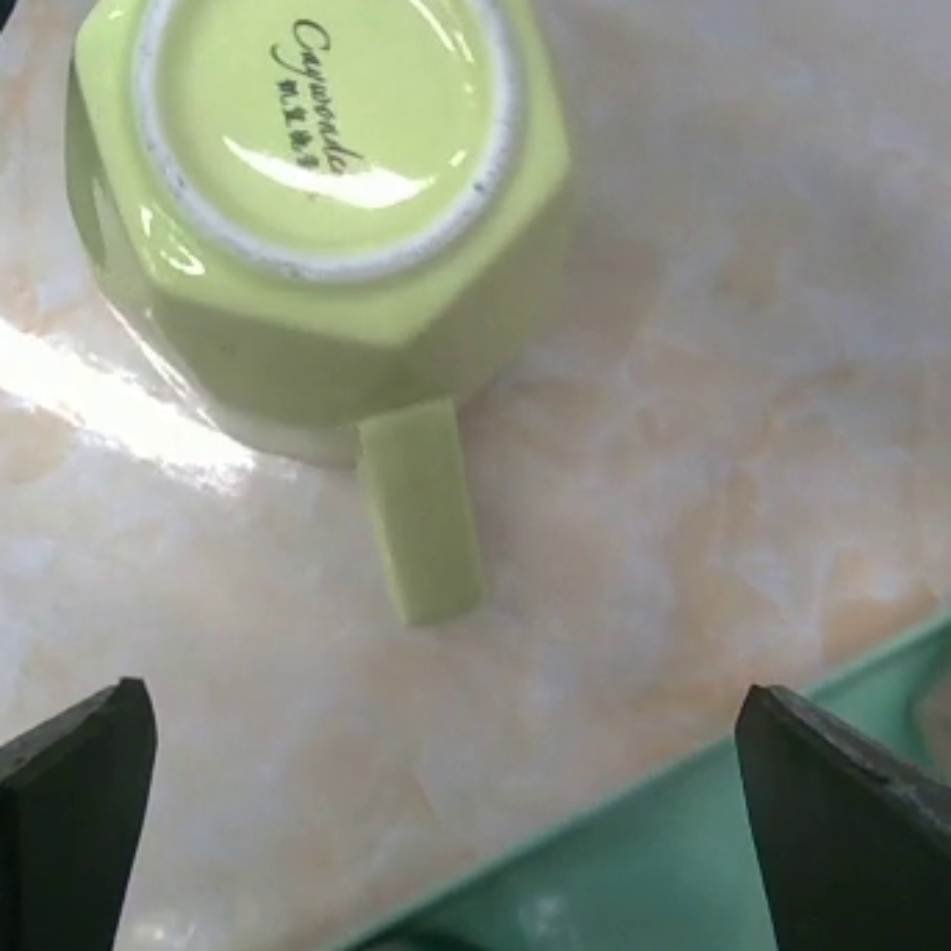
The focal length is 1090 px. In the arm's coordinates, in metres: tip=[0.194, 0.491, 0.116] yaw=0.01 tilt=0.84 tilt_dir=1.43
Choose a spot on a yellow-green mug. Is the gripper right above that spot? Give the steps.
Yellow-green mug: pixel (323, 159)
Going straight down, the gripper lands at: (379, 638)
Offset right in the image ≈ -0.017 m
Offset up in the image ≈ 0.071 m
Image right, in the arm's axes = (cos(yaw), sin(yaw)) = (cos(0.01), sin(0.01)) = (1.000, 0.010)
Image up, in the arm's axes = (-sin(yaw), cos(yaw)) = (-0.010, 1.000)
Move = offset right * image right + offset up * image up = -0.017 * (1.000, 0.010) + 0.071 * (-0.010, 1.000) = (-0.018, 0.071) m
Goal = tip + move = (0.194, 0.491) + (-0.018, 0.071) = (0.176, 0.562) m
Length of the move = sqrt((-0.018)^2 + 0.071^2) = 0.073 m
Lined up (within 0.02 m)? 0.073 >= 0.02, so no
